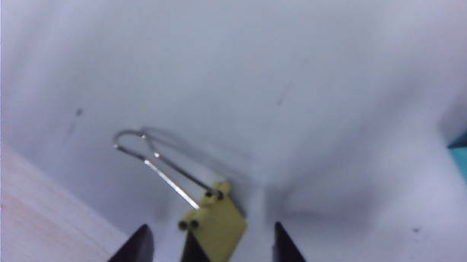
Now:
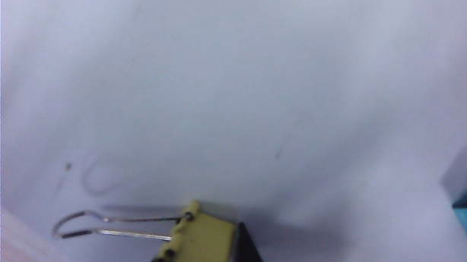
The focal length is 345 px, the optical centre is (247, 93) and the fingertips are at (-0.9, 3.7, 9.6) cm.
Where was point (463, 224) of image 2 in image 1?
[459, 163]
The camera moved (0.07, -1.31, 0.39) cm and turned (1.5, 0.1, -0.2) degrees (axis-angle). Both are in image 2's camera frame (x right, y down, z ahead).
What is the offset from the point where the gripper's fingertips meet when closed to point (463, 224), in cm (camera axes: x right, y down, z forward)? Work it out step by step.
Same point in image 1: (459, 163)
Lens distortion: small
With the camera's turn undone = (459, 163) rotated by (-1.5, -0.1, 0.2) degrees = (459, 173)
Parallax in y = 173 - 224 = -51 px
Pixels from centre = 173 - 93 = 80 px
Depth = (focal length × move down - pixels from centre × move ahead) / parallax = (345 × (-1.31) - 80 × 0.39) / (-51) = (-451.95 - 31.2) / (-51) = -483.15 / (-51) = 9.5 cm
Right of the camera = (x - centre x) × depth / focal length = (463 - 247) × 9.5 / 345 = 5.9 cm
Down from the camera = (y - centre y) × depth / focal length = (224 - 93) × 9.5 / 345 = 3.6 cm
From the fingertips = (right, down, depth) - fingertips = (5.9, 3.6, 9.5) - (-0.9, 3.7, 9.6) = (6.8, -0.1, -0.1) cm
Would the fingertips close on that exact spot? no
